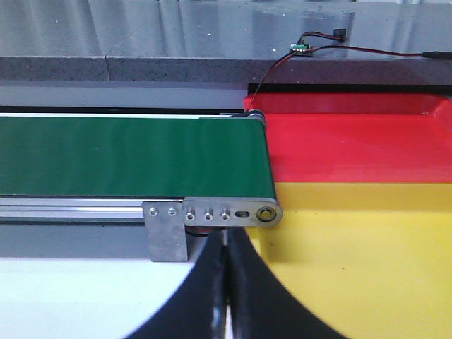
Robot, how far forward along the tool axis is the yellow tray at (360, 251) from your fingertips, in cm? Number only.
Answer:
17.8
The yellow tray left of the gripper?
Answer:
no
